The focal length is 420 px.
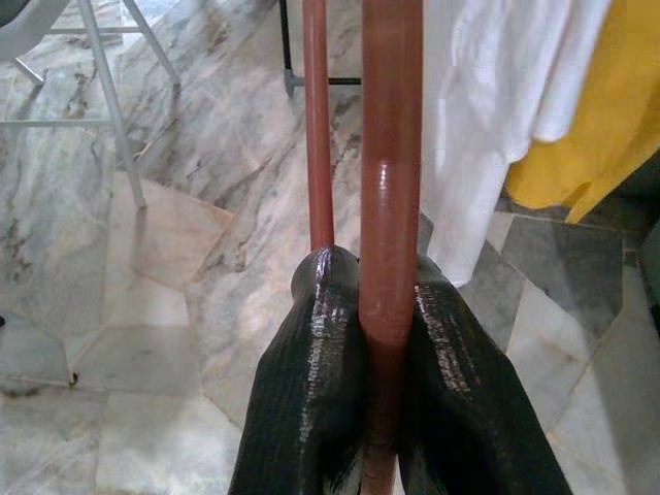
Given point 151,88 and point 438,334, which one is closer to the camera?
point 438,334

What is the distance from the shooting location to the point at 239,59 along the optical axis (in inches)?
46.86

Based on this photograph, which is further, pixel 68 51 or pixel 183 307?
pixel 68 51

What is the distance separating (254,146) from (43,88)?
660 millimetres

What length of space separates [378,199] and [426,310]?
0.019 meters

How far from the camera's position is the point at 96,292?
2.803 ft

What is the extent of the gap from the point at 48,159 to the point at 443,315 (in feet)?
3.994

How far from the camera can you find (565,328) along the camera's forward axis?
797 millimetres

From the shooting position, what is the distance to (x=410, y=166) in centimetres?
6.3

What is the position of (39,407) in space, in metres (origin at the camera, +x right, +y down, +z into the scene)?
(-0.521, 0.294, 0.750)

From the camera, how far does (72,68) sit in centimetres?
119.9

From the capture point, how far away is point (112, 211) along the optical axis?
3.100 feet

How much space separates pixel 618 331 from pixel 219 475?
2.529 ft

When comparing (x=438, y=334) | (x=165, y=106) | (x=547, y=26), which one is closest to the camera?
(x=438, y=334)

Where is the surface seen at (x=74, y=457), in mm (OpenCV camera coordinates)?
(-433, 362, 709)

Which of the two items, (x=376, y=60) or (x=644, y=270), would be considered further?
(x=644, y=270)

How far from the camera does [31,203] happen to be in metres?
0.964

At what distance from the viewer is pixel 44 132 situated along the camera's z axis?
3.528 ft

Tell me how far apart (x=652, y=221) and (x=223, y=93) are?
1.053m

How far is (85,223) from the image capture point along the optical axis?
93.2 centimetres

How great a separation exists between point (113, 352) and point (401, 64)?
87.8 centimetres

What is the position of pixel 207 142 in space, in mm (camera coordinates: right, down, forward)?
(-302, -250, 1035)

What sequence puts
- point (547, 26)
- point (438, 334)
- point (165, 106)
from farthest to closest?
1. point (165, 106)
2. point (547, 26)
3. point (438, 334)
